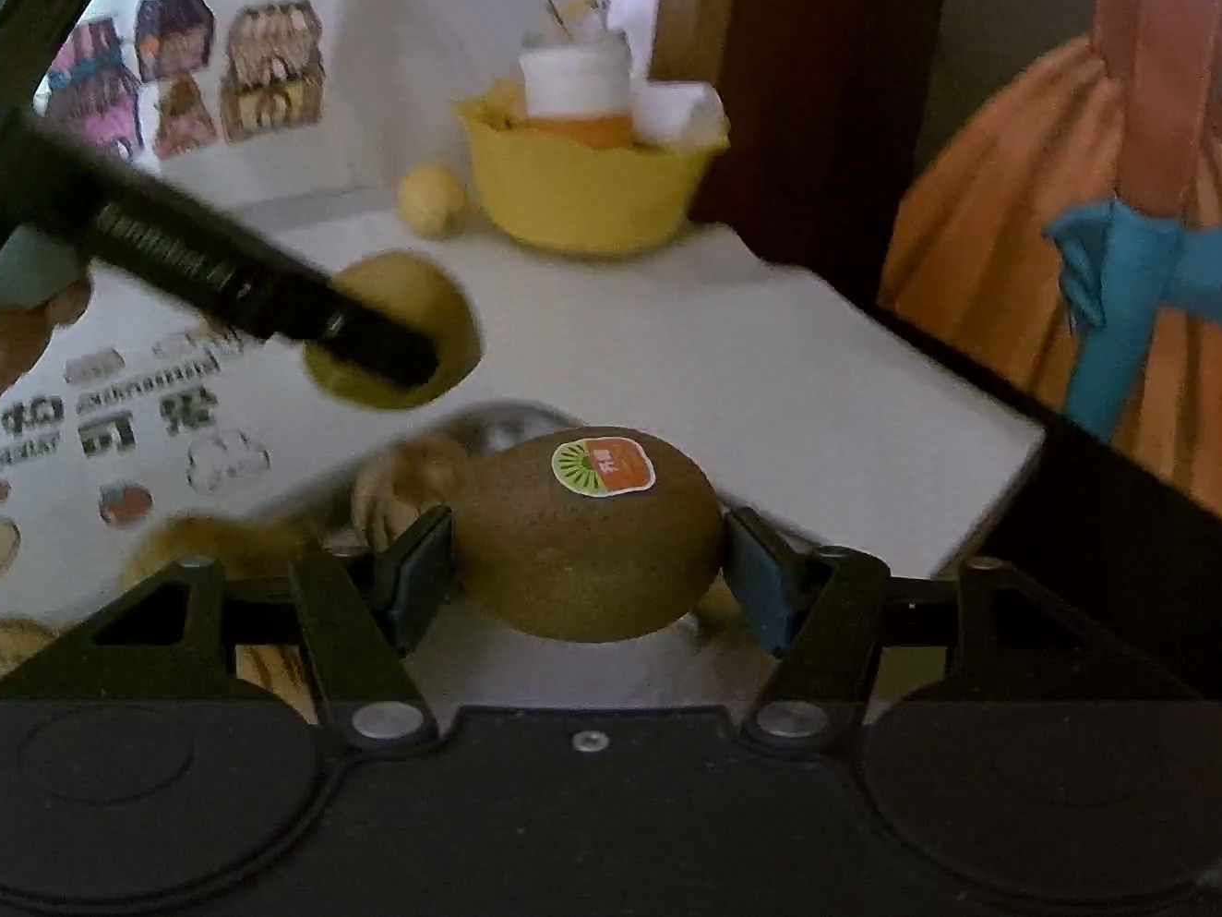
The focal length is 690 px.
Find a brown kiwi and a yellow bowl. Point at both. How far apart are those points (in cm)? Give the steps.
Brown kiwi: at (560, 562), depth ≈ 12.2 cm
Yellow bowl: at (560, 195), depth ≈ 46.0 cm
Offset in the image plane ≈ 14.7 cm
Depth offset = 46.0 − 12.2 = 33.8 cm
Straight-line distance = √(offset in the image plane² + depth offset²) = √(14.7² + 33.8²) = 36.9 cm
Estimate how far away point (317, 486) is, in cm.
26.8
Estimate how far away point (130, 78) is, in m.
0.37
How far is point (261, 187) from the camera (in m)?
0.47
